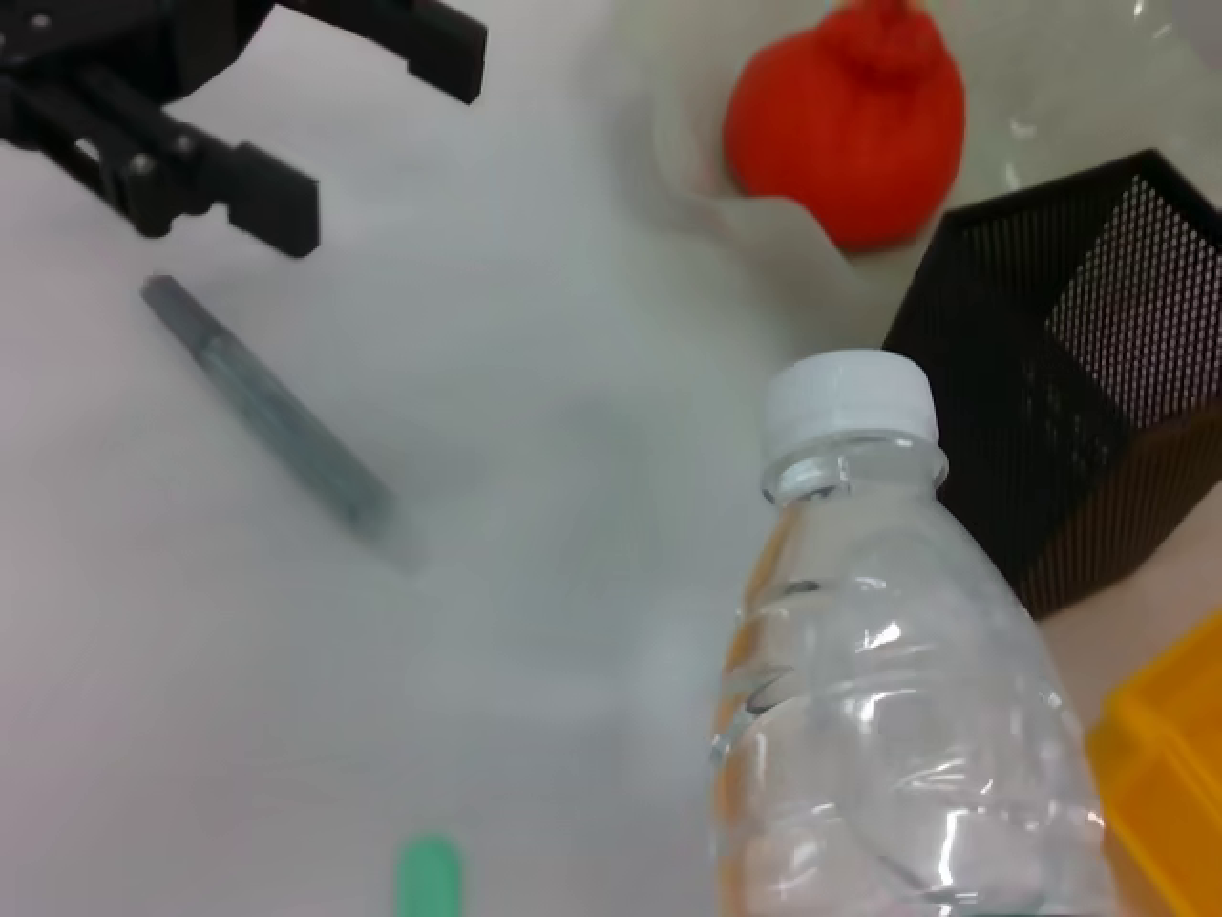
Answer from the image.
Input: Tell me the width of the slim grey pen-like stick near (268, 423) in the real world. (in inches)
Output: 0.6 in
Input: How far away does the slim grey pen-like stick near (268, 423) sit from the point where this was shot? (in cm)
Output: 35.5 cm
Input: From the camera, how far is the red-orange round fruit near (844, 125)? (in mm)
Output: 398 mm
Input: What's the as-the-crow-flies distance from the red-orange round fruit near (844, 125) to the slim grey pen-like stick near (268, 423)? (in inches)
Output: 8.5 in
